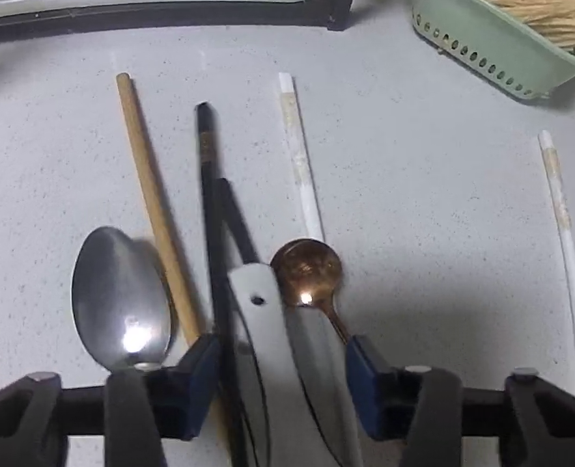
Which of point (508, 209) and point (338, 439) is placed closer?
point (338, 439)

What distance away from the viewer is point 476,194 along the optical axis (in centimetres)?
24.7

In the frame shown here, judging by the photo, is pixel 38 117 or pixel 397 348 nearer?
pixel 397 348

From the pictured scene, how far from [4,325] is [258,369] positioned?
0.108 metres

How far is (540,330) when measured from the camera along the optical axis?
217 mm

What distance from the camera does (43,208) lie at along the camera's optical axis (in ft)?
0.668

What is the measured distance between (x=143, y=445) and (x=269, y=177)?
17.2 cm

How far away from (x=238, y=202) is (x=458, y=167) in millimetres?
122

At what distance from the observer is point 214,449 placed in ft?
0.562

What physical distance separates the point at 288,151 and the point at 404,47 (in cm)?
12.1

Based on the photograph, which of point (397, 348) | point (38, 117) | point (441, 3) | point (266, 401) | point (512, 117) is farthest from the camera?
point (512, 117)

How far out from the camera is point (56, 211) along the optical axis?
0.204m

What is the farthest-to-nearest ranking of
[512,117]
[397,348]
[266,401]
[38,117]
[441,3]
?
1. [512,117]
2. [441,3]
3. [38,117]
4. [397,348]
5. [266,401]

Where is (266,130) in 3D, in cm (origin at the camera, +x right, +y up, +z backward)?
(-1.0, 5.2, -24.2)

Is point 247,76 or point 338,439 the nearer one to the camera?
point 338,439

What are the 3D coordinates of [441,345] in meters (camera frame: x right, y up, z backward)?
(0.069, -0.050, -0.206)

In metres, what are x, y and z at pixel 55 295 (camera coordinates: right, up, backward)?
(-0.097, -0.026, -0.188)

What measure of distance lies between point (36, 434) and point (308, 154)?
195mm

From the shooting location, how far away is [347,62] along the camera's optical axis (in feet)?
0.906

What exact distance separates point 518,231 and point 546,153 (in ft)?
0.215

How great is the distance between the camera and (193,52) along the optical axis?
260 millimetres

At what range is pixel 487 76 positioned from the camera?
28.4 centimetres

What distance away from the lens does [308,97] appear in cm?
25.8
